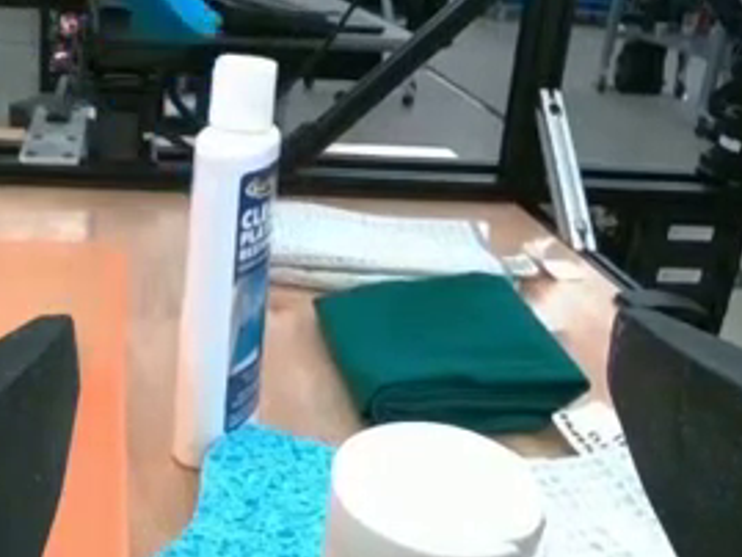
Q: In the camera's frame, what displacement brings the green cloth at [448, 351] to where the blue sponge at [244, 552] is? Give left/right, up/down and forward/back. Use mm.
A: Left by 104 mm, down by 52 mm and back by 130 mm.
Q: The green cloth at [448, 351] doesn't move. Which way, right or left, does the white bottle need to travel in the image to reach it?
A: Right.
Q: Which way does the white bottle have to go in the picture to reach the blue sponge? Up or down?
A: Down.
Q: Is the gripper opening of 20 mm wide enough to fit around the white bottle? Yes or no?
A: No.
